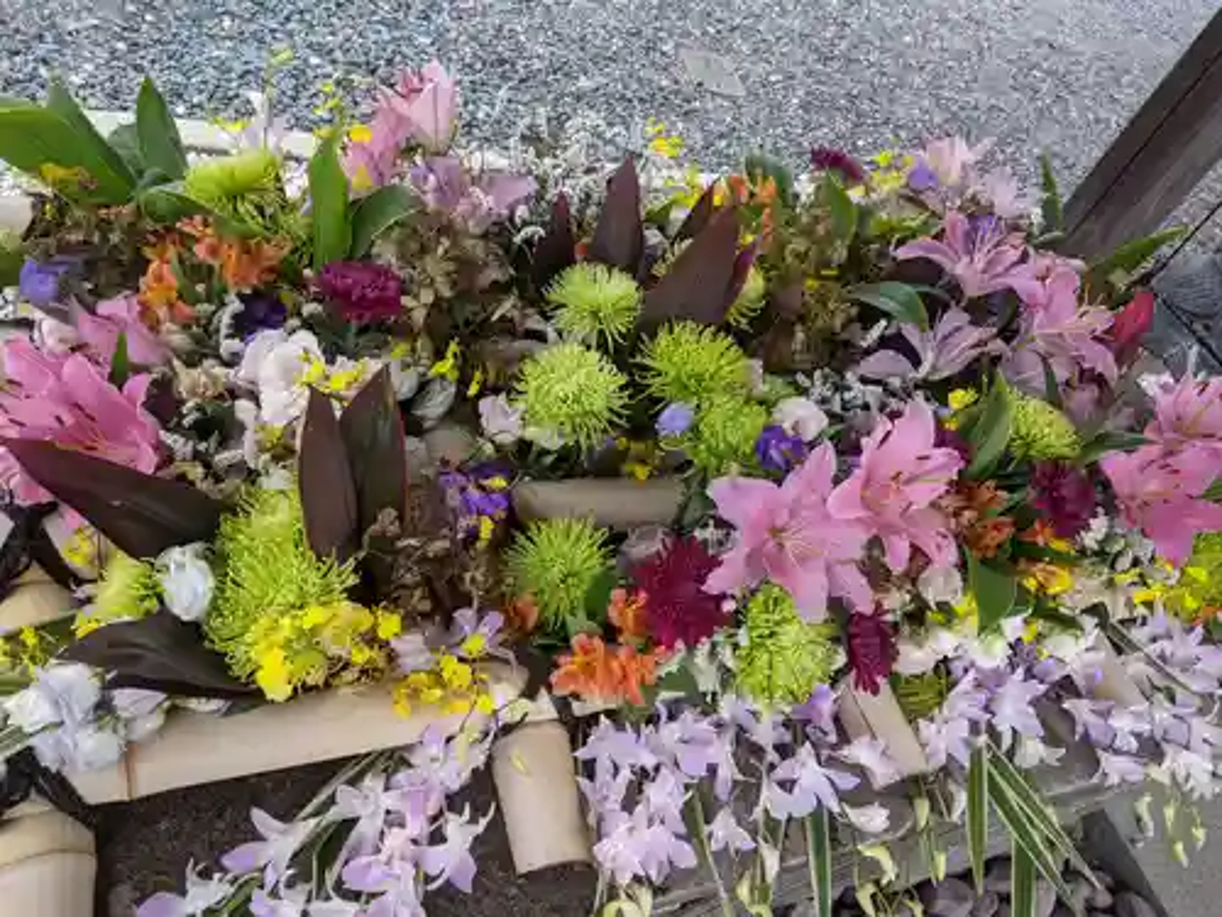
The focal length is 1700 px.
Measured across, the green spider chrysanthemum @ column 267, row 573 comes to 0.085m.
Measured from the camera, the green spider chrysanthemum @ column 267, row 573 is 1.059m away.
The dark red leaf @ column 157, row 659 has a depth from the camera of 1.028m.
